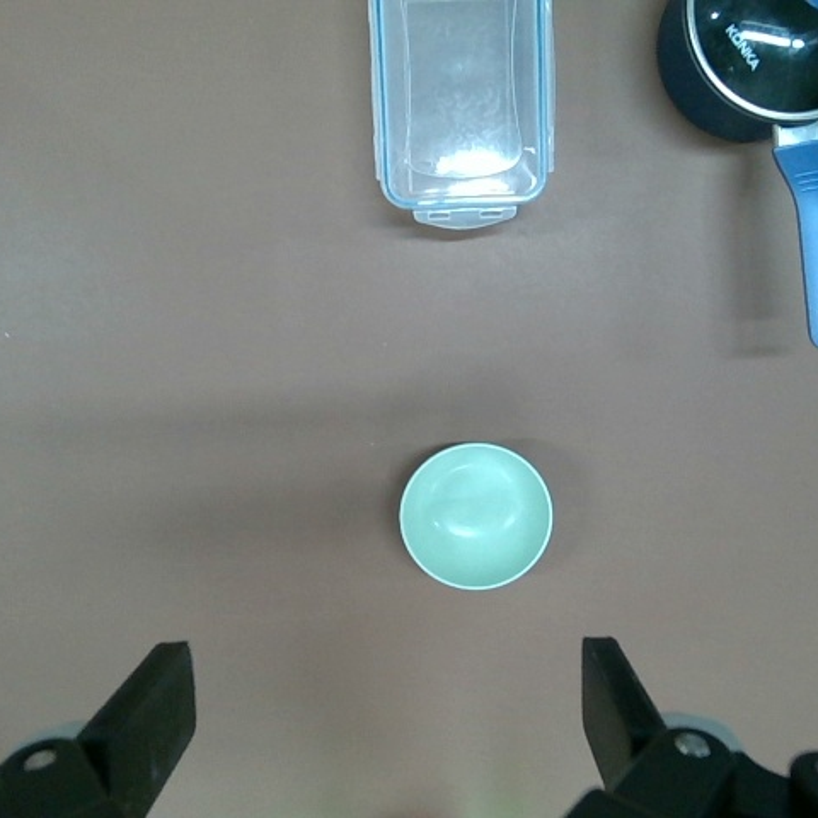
Question: How broad is the green bowl located at (474, 515)?
Answer: roughly 13.8 cm

Question: What's the distance to the blue handle located at (805, 162) from the camera position?
Answer: roughly 50.6 cm

